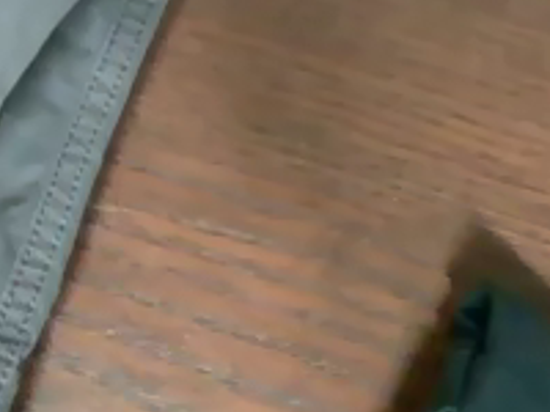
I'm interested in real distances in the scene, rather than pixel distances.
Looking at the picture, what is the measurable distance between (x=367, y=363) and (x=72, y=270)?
0.102 m

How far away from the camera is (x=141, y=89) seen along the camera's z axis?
313 mm

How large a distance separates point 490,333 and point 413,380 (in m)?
0.031

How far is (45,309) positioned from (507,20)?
18.9 cm

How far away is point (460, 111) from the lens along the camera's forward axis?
1.048ft

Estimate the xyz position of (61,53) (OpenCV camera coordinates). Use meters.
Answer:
(-0.065, -0.048, 0.283)

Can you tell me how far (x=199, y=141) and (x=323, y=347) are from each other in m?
0.082

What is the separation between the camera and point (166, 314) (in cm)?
30.4

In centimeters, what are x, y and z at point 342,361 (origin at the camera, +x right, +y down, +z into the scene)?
(2.4, 5.2, 30.6)

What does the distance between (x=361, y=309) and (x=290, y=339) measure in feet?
0.086

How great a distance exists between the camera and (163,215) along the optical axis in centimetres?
30.8

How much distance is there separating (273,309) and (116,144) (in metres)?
0.077

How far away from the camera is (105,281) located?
30.4cm

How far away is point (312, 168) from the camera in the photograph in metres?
0.313

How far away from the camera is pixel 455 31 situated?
32.3cm

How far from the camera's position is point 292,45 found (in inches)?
12.54

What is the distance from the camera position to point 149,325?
0.996ft

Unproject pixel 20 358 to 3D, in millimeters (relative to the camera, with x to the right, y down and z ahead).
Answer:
(-72, 43, 275)
